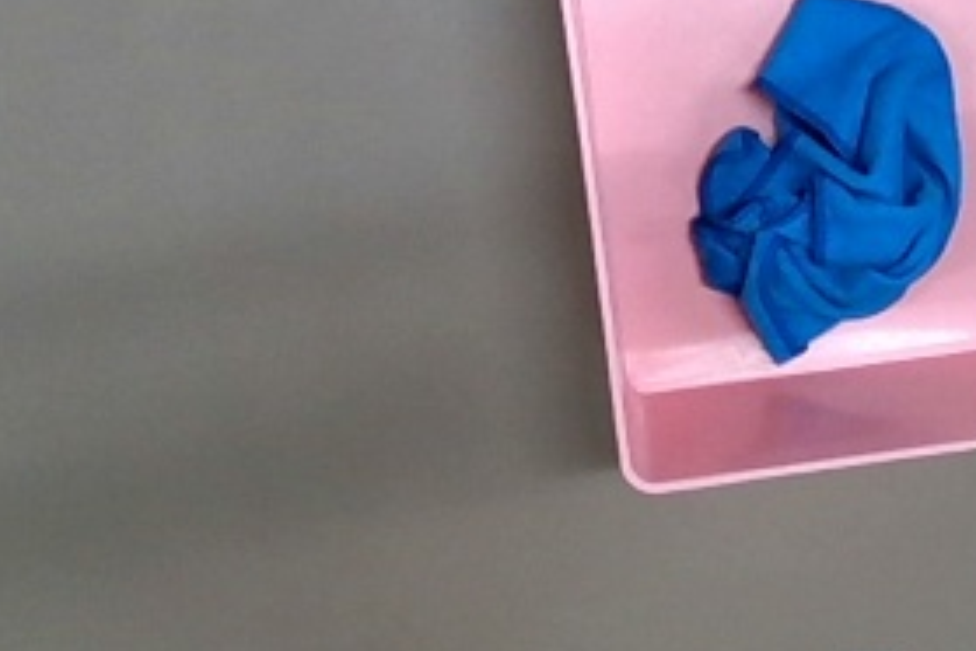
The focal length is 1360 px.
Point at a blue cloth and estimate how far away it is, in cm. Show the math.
Pixel: (827, 176)
Opposite edges: (757, 330), (924, 27)
Apparent span = √((924 − 757)² + (330 − 27)²) = 346 px
Physical span ≈ 15.8 cm
Distance from the camera = focal length × physical span / apparent span = 1360 × 15.8 / 346 = 62.1 cm
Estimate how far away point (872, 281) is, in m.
0.60
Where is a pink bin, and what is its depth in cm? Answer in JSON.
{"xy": [624, 208], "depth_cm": 63.9}
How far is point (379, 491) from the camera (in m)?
0.66
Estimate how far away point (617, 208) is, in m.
0.64
